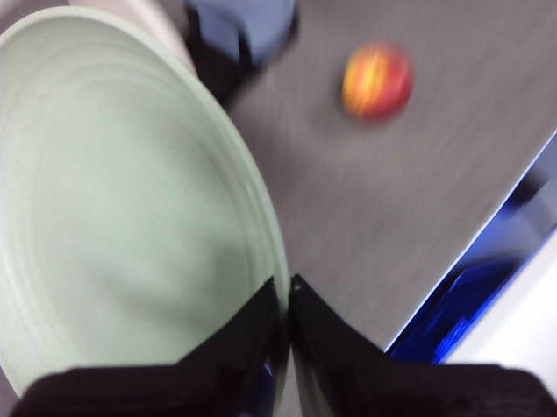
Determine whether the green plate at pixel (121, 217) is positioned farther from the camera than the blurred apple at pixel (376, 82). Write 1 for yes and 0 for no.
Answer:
0
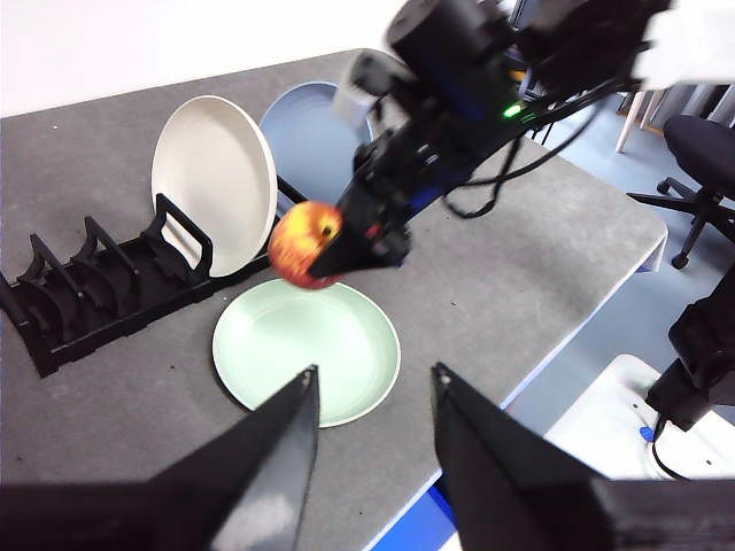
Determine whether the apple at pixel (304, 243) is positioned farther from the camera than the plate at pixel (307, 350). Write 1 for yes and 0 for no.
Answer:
0
